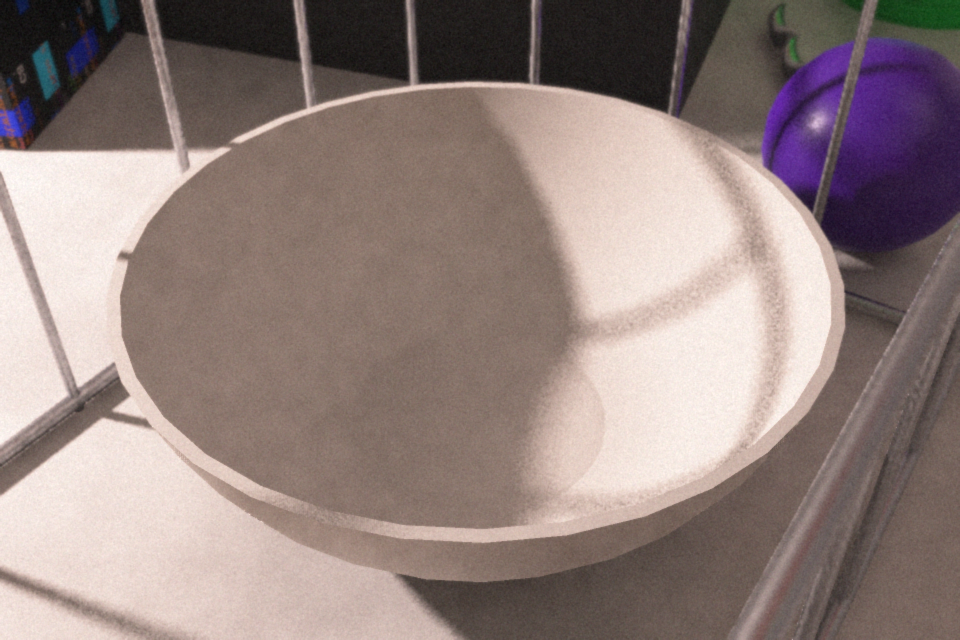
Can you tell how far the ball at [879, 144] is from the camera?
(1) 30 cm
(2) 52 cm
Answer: 1
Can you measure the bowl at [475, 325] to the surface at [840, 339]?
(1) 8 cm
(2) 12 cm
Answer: 2
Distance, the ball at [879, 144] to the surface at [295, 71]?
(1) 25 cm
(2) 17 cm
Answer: 1
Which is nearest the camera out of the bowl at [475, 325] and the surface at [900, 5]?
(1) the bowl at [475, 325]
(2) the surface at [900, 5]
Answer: 1
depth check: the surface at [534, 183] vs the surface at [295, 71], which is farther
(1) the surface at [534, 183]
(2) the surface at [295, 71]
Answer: 2
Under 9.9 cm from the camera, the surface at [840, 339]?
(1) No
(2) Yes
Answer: 1
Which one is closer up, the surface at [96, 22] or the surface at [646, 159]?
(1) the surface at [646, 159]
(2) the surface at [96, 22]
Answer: 1
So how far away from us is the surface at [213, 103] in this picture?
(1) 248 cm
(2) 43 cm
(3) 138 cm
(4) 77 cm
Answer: 2
